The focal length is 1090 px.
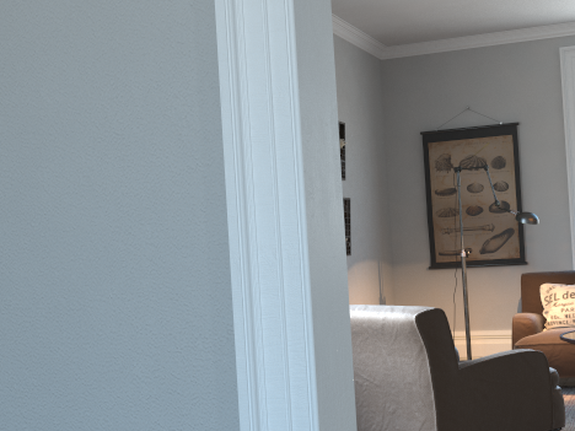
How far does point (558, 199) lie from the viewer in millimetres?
8785

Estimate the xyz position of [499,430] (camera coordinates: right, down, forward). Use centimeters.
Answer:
(99, 101, 519)

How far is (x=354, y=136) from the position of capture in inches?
329

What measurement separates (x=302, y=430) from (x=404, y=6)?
616 cm

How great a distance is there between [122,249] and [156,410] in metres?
0.30

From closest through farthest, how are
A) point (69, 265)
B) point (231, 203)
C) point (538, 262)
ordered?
point (231, 203), point (69, 265), point (538, 262)

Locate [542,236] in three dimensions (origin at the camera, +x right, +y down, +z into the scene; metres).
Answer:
(2.01, 0.17, 8.82)

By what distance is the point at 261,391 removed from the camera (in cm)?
187

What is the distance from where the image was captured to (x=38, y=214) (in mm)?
2046

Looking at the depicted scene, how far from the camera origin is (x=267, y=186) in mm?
1870

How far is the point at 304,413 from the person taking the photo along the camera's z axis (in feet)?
6.07

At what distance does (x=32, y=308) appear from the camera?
6.72 feet

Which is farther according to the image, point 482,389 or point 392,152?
point 392,152

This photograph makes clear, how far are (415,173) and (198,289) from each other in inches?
289

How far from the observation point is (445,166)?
9042 millimetres

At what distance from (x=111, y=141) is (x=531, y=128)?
23.8 feet

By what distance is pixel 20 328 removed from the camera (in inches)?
81.0

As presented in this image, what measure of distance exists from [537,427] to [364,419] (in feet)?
2.74

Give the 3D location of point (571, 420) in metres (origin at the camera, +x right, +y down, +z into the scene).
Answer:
(1.64, 1.19, 6.40)

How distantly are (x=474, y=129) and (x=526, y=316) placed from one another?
1.85 m

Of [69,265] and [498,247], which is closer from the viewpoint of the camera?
[69,265]

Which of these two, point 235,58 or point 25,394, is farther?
point 25,394

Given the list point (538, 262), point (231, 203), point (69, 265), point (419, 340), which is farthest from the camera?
point (538, 262)
